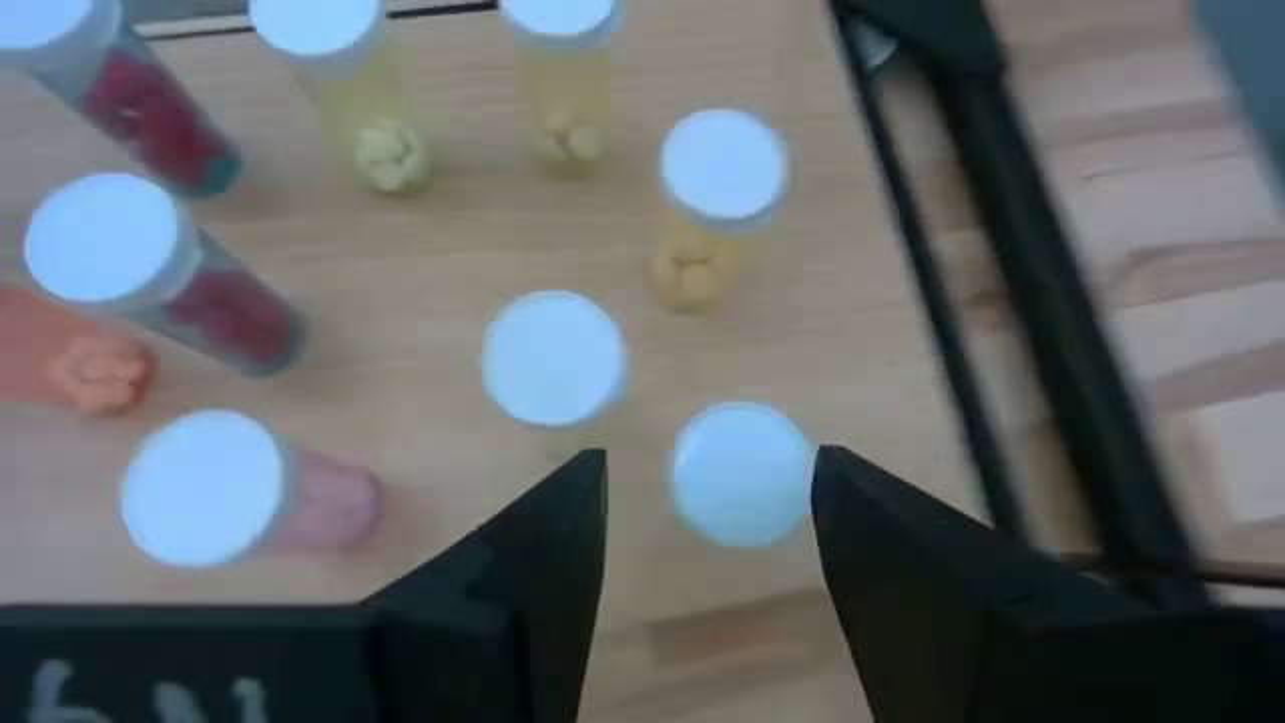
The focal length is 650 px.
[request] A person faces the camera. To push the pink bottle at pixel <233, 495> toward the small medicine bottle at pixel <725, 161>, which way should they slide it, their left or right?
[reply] left
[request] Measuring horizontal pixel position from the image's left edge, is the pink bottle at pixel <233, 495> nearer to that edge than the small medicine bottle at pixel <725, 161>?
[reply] yes
